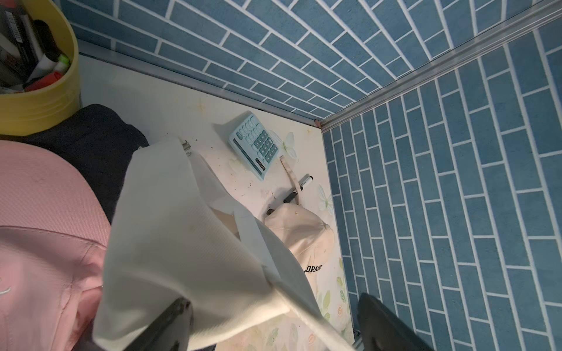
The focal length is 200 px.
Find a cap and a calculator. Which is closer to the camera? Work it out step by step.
Cap: at (53, 221), depth ≈ 19.8 cm
Calculator: at (250, 142), depth ≈ 47.5 cm
Comparison: 19.8 < 47.5
Closer to the camera: cap
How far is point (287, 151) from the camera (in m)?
0.592
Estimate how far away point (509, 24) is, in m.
0.421
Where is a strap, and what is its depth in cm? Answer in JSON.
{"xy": [284, 161], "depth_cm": 57.3}
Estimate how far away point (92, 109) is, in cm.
24.4
